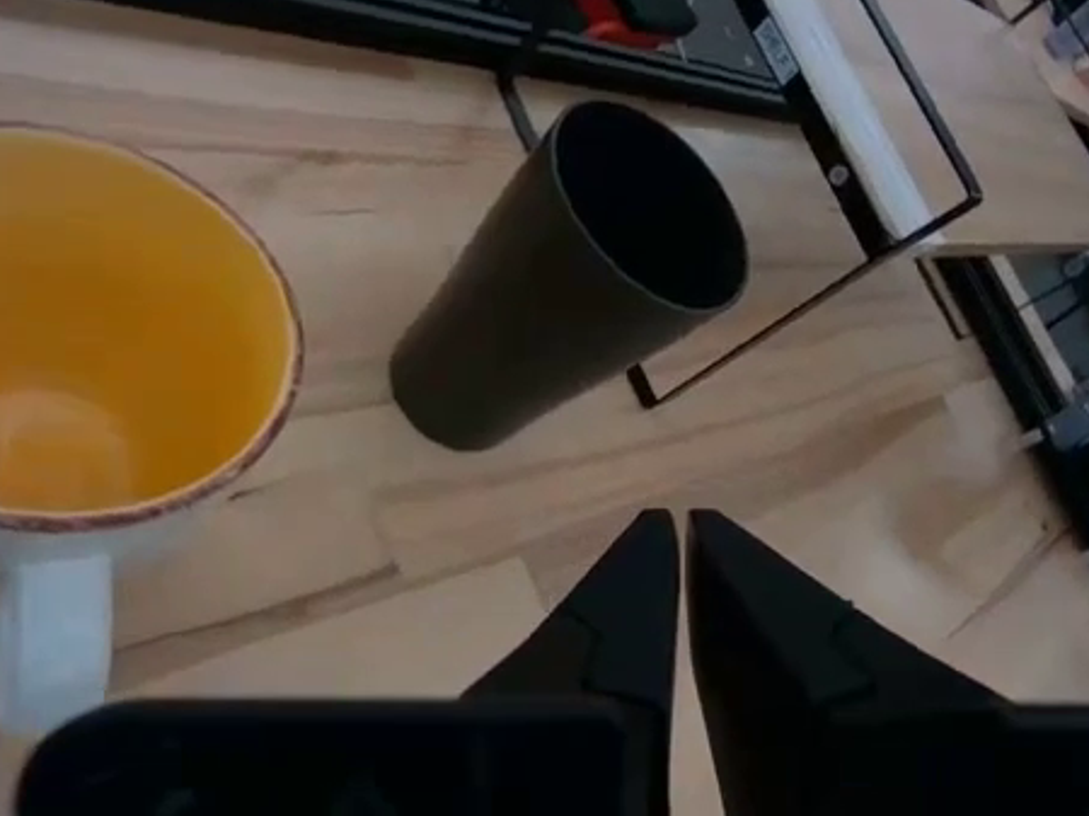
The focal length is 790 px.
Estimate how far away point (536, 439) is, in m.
0.334
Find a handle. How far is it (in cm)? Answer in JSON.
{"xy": [52, 606], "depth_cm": 14.0}
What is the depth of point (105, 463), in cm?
22.3
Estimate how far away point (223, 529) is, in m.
0.243
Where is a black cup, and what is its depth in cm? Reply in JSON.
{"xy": [598, 267], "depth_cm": 21.4}
